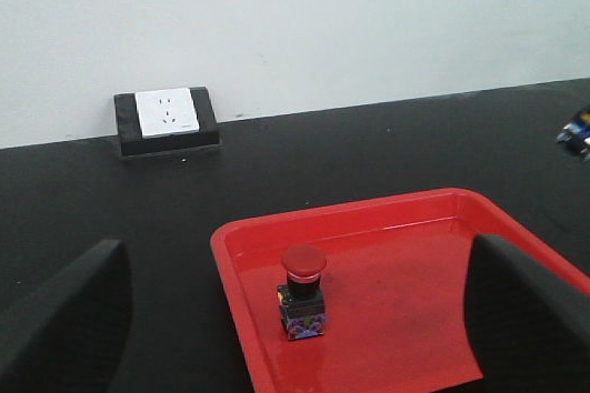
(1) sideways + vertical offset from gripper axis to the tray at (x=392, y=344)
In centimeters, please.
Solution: To center the tray at (x=392, y=344) on the tool axis, the gripper moves 8.3 centimeters to the right and 27.3 centimeters down.
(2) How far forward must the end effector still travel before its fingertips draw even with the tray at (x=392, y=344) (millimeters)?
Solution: Along where the gripper points, the separation between its tips and the tray at (x=392, y=344) is 278 millimeters.
